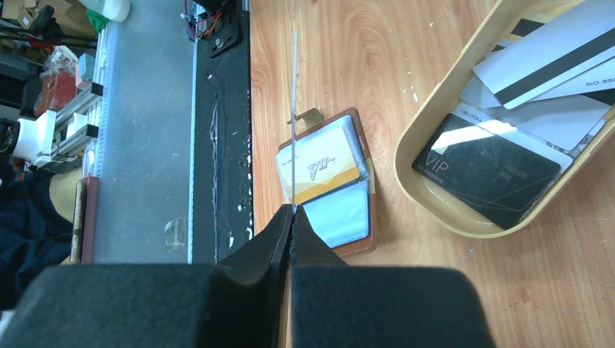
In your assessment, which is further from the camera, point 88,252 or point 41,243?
point 41,243

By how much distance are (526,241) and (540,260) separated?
0.01m

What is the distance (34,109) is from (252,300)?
4.23 meters

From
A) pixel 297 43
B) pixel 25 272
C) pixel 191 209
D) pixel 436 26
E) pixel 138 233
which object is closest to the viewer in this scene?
pixel 436 26

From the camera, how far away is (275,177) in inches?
14.60

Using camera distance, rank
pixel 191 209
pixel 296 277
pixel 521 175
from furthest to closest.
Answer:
pixel 191 209 > pixel 521 175 > pixel 296 277

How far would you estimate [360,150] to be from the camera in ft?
0.99

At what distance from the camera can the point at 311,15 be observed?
38.3 cm

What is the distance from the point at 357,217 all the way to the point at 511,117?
139mm

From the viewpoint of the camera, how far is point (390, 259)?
273 millimetres

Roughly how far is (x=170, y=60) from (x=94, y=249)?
41.0 cm

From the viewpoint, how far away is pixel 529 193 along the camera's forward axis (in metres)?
0.21

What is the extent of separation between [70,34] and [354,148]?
359.6cm

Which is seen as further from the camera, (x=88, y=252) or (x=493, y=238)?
(x=88, y=252)

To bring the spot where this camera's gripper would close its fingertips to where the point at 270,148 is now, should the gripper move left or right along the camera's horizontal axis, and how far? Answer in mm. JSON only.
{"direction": "left", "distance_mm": 37}

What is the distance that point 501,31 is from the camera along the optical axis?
23.5 cm

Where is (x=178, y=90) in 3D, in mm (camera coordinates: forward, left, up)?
(538, 220, 142)

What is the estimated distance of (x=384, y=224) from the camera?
283mm

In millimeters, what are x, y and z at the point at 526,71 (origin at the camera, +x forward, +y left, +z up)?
(215, -154, 70)

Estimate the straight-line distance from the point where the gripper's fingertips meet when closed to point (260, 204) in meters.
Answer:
0.23

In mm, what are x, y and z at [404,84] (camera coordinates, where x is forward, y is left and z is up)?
(293, -94, 83)

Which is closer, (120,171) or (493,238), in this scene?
(493,238)

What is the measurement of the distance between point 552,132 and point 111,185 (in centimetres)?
71.2

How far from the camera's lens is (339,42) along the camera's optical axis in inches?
13.75

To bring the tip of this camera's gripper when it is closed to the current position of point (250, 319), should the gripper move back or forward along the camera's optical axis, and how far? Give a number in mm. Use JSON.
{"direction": "back", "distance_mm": 95}

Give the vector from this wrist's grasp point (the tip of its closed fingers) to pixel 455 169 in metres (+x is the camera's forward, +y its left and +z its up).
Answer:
(0.094, -0.124, 0.022)

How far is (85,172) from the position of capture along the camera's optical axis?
72.9cm
